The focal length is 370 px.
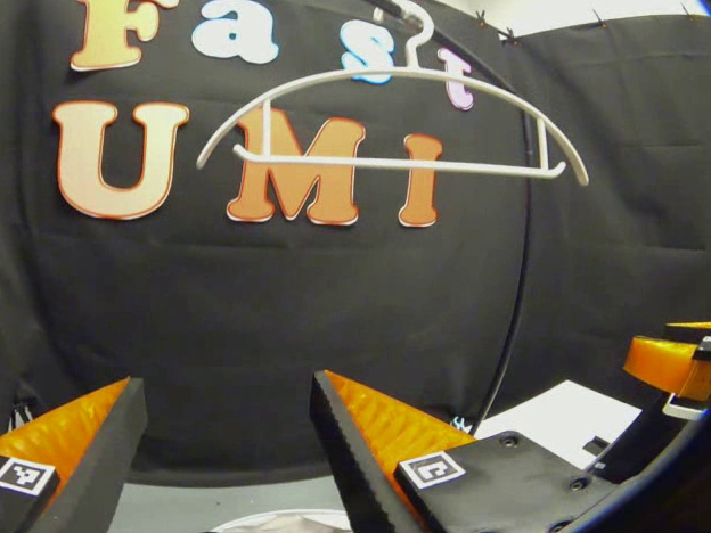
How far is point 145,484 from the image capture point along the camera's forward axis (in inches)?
35.63

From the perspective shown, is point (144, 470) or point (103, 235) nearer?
point (103, 235)

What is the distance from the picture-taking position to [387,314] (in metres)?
1.093

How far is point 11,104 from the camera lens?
0.503m

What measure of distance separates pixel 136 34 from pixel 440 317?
4.284 feet

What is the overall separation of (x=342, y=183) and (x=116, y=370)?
83.4 cm

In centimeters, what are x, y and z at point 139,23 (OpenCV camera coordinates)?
(-48.8, -70.4, 60.2)

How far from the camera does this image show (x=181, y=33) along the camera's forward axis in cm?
66.6

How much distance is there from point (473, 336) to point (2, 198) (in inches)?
61.87

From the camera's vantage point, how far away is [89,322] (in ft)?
2.360

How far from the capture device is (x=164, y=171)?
28.60 inches

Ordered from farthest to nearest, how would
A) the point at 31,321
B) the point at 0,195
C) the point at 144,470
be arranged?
the point at 144,470 > the point at 31,321 > the point at 0,195

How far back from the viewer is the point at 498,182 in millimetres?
1221

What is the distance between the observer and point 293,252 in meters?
0.919

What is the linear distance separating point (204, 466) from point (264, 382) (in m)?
0.458

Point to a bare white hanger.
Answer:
[394,132]

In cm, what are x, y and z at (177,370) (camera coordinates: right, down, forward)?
(-44.7, 33.4, 85.8)

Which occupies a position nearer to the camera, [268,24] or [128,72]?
[128,72]
